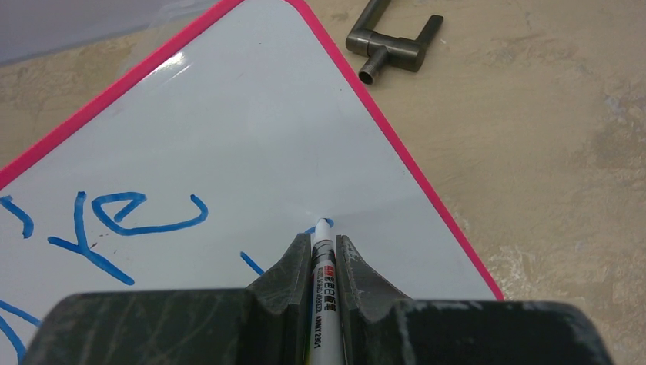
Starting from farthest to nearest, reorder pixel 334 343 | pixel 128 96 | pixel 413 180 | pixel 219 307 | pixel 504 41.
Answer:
pixel 504 41
pixel 413 180
pixel 128 96
pixel 334 343
pixel 219 307

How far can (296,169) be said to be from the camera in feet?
0.566

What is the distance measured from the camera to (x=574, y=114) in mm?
307

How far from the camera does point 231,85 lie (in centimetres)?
15.7

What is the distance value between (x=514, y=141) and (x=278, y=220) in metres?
0.253

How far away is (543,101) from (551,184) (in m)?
0.086

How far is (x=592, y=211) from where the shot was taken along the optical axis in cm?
27.4

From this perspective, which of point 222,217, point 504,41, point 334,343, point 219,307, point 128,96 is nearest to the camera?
point 219,307

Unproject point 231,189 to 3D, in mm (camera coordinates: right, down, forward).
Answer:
(-45, 3, 167)

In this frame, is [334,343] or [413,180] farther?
[413,180]

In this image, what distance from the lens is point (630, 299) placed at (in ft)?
0.806

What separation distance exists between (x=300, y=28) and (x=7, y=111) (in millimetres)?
625

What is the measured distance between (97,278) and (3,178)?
5.8 cm

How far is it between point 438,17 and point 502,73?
98mm

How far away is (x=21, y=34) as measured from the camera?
1.901ft

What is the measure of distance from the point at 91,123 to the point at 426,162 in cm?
27.2

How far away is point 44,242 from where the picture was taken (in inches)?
5.96

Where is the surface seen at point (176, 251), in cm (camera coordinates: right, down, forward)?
(-7.3, 3.5, 16.7)

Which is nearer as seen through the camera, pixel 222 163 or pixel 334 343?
pixel 334 343

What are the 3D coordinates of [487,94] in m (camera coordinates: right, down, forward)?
(0.168, -0.090, 0.337)

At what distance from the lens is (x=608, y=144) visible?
0.290 m

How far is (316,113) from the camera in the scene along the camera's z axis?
16.8 cm

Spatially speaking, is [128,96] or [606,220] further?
[606,220]
